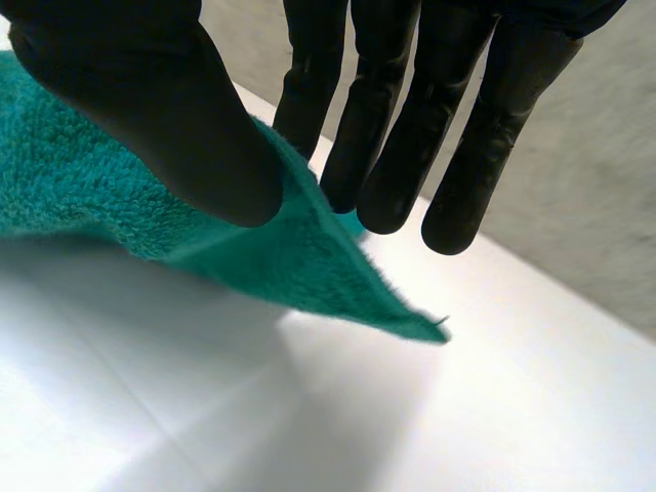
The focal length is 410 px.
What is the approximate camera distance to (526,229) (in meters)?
0.587

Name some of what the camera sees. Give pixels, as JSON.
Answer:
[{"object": "towel", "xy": [104, 195]}]

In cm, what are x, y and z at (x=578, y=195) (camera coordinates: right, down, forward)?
(34.4, -6.4, 54.2)

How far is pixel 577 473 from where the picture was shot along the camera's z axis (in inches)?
12.16

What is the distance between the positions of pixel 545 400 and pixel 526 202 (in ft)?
1.017

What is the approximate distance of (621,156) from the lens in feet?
1.663

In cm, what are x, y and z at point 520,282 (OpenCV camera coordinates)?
(25.7, 5.2, 52.7)

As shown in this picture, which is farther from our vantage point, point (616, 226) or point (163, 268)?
point (616, 226)

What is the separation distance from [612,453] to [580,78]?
434 mm

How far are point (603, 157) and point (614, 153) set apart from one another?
0.012 m

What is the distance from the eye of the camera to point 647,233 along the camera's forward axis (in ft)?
1.674

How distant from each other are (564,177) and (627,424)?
0.315 meters

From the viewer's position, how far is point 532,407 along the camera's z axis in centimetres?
34.8

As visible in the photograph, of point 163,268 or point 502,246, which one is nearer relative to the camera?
point 163,268

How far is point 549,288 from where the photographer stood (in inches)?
21.35

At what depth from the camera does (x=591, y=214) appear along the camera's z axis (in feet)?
1.769

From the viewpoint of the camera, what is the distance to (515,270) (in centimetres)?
55.1

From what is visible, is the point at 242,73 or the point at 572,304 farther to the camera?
the point at 242,73
